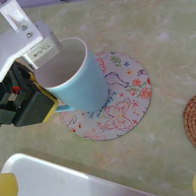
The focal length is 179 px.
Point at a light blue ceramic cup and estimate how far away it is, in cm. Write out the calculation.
Location: (75, 78)
Edges: (58, 99), (95, 57)
Apparent span = sqrt((95 - 58)^2 + (99 - 57)^2) = 56 px
True span: about 7.4 cm
Depth = focal length * true span / apparent span = 179 * 7.4 / 56 = 23.7 cm
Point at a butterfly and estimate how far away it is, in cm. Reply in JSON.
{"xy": [123, 105], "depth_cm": 30.0}
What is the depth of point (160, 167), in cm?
25.0
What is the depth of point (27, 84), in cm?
21.2
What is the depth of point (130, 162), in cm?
26.7
